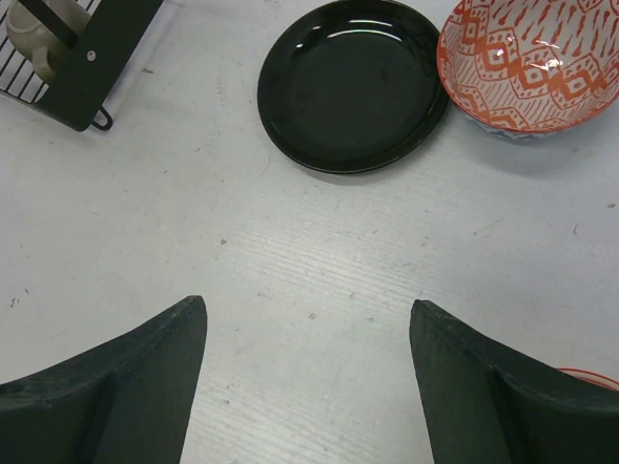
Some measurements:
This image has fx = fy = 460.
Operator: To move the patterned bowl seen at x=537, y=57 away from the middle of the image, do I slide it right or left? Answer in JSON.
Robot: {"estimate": "right"}
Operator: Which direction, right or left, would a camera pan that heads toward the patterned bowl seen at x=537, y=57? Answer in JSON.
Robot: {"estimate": "right"}
